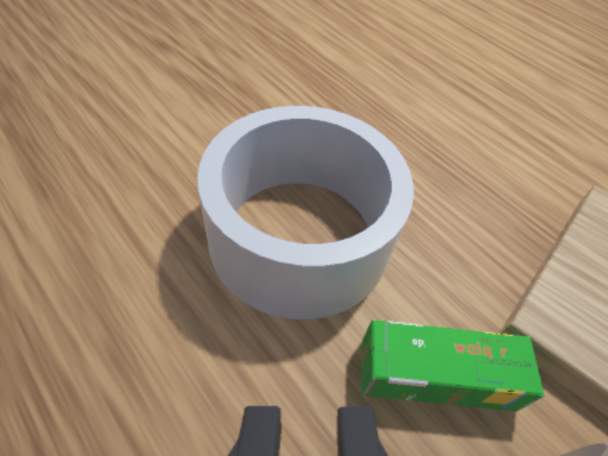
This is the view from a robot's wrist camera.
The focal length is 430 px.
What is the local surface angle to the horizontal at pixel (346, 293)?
90 deg
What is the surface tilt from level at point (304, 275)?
90 deg
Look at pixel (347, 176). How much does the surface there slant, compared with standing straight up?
0 deg
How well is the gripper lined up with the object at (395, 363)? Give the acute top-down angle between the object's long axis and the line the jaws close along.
4 deg
